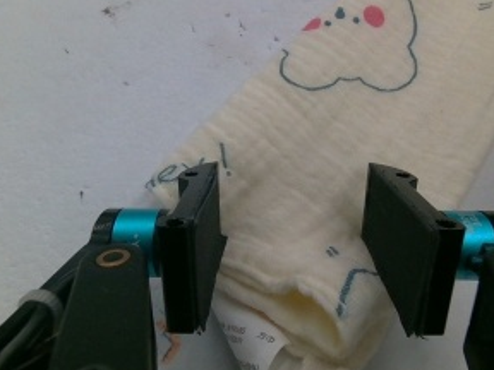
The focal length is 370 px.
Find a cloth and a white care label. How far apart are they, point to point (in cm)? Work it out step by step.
Cloth: at (390, 88), depth: about 13.5 cm
White care label: at (256, 338), depth: about 8.5 cm
Offset in the image plane: about 8.5 cm
Depth offset = 13.5 - 8.5 = 5.0 cm
Straight-line distance = sqrt(offset in the image plane^2 + depth offset^2) = sqrt(8.5^2 + 5.0^2) = 9.9 cm
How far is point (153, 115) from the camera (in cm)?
13.7
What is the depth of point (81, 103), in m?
0.14
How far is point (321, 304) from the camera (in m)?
0.09
